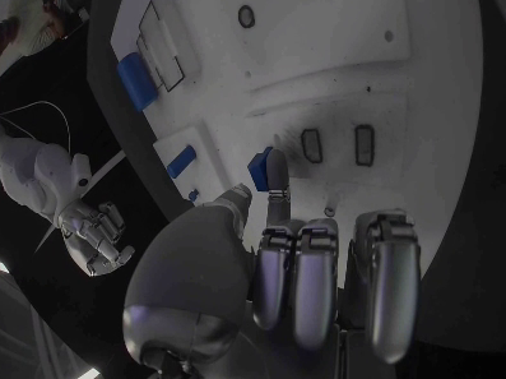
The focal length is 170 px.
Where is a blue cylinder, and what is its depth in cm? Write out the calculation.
Location: (187, 155)
Edge pixels: (169, 175), (193, 149)
Size in the image = sqrt((193 - 169)^2 + (175 - 149)^2) = 35 px
Physical size: about 3.8 cm
Distance = focal length * physical size / size in the image = 170 * 3.8 / 35 = 18.5 cm
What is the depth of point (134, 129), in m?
0.358
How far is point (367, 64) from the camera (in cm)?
7.3
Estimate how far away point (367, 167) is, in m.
0.102
